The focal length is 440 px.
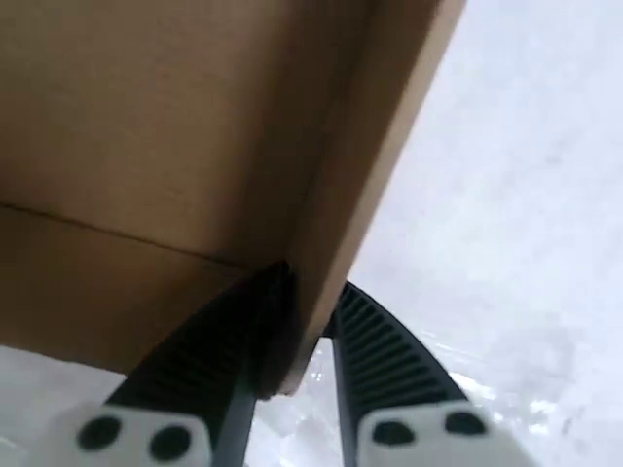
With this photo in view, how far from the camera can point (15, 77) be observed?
0.132m

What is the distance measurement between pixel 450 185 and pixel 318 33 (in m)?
0.063

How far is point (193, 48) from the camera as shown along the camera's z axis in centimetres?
13.0

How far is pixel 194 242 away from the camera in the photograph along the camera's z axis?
0.160 m

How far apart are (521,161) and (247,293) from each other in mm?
98

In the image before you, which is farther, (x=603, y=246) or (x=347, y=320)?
(x=603, y=246)

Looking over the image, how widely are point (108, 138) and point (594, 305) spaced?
177mm

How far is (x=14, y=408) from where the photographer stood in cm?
16.9

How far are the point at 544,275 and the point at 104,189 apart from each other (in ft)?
0.507

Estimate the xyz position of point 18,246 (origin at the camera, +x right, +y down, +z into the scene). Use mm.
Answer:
(-99, 4, 145)

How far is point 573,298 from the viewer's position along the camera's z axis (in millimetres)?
157

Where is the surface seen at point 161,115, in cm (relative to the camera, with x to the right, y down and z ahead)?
(-5.0, -3.7, 13.9)

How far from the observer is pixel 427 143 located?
14.4cm

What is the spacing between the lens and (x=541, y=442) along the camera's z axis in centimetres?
17.6

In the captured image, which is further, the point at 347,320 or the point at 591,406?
the point at 591,406

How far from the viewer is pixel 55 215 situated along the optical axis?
0.505ft

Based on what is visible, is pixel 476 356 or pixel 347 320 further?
pixel 476 356

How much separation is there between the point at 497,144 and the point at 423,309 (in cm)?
6.2

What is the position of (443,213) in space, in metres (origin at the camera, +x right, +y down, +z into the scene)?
(0.042, -0.007, 0.148)

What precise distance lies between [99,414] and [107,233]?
0.312 ft

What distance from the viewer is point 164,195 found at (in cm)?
15.1
